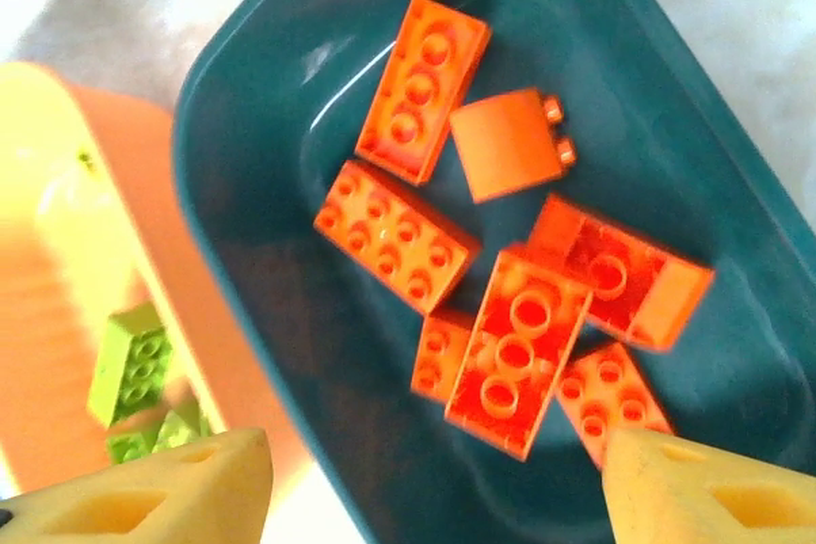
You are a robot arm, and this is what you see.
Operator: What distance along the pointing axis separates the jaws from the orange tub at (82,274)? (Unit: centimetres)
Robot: 21.6 centimetres
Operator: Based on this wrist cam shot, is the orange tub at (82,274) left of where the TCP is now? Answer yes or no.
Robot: yes
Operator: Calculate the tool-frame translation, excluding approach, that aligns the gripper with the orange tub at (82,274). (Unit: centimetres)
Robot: left by 21.4 centimetres, down by 8.0 centimetres
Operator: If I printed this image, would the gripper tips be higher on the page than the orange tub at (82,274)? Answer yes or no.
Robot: no
